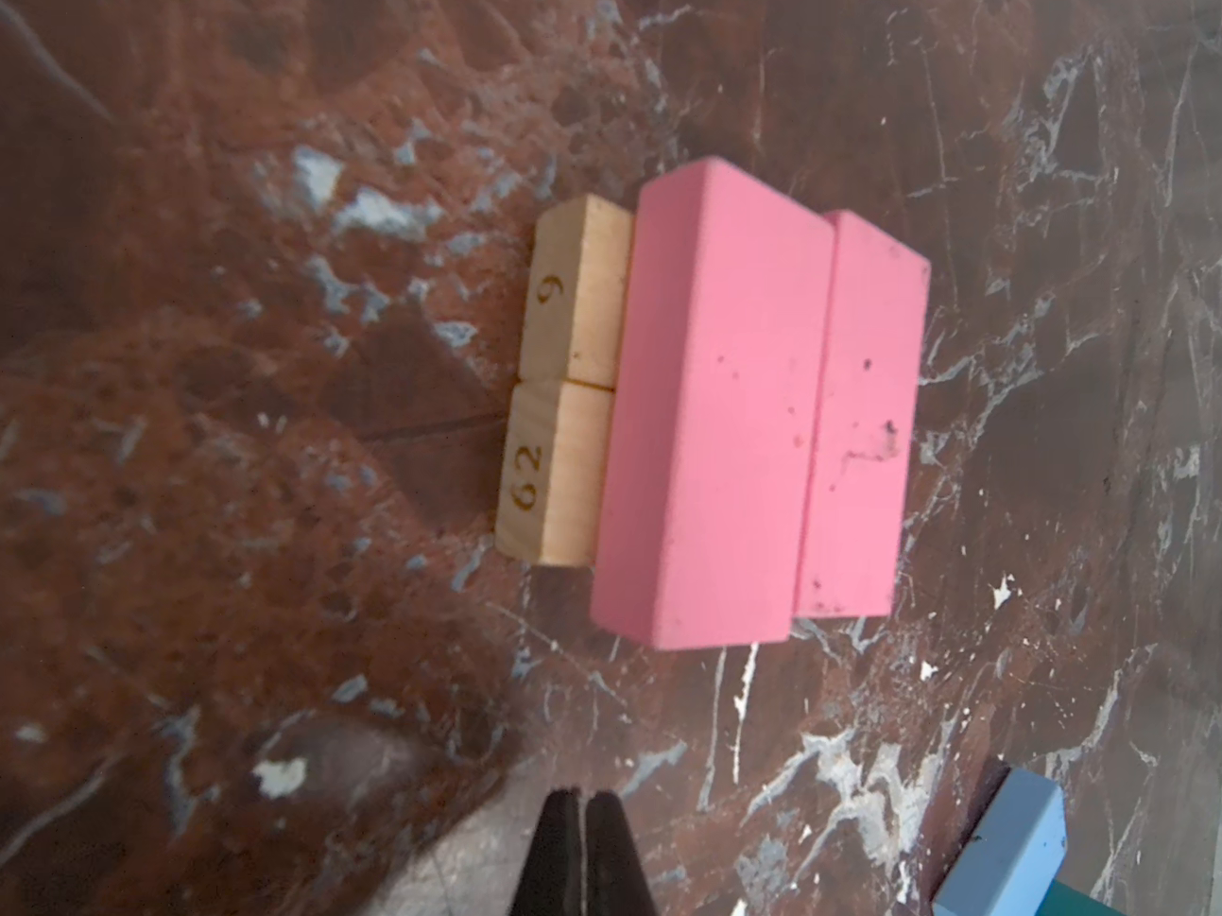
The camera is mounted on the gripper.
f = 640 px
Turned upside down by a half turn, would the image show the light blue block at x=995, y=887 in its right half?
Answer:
no
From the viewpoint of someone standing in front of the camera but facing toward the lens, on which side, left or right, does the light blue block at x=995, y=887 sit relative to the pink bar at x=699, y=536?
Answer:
left
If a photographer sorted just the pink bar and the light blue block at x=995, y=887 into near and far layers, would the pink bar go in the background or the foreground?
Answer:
the foreground
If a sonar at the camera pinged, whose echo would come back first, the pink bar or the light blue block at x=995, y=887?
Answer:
the pink bar
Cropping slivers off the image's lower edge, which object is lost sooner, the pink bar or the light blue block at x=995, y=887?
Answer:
the light blue block
